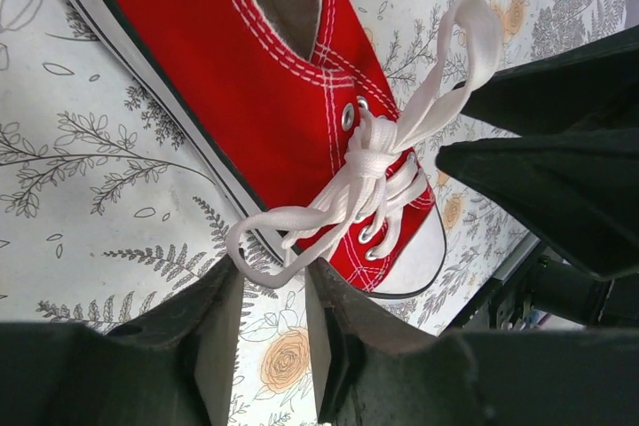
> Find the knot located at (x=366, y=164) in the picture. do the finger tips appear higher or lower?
lower
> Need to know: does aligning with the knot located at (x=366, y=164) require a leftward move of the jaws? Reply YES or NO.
NO
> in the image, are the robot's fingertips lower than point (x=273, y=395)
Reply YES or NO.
NO
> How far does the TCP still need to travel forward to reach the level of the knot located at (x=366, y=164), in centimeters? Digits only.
1.7
